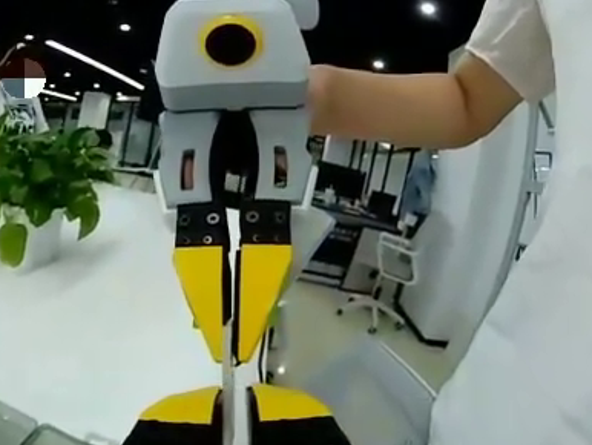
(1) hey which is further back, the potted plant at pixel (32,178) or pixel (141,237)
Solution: My answer is pixel (141,237).
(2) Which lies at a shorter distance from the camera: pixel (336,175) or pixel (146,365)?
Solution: Pixel (146,365) is closest.
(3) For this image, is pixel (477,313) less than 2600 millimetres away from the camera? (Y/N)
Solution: Y
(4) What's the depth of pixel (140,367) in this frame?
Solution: It's 353 millimetres away.
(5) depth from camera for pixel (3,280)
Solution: Looks like 410 millimetres.
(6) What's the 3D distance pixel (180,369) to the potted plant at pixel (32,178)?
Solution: Around 440 millimetres, point to point.
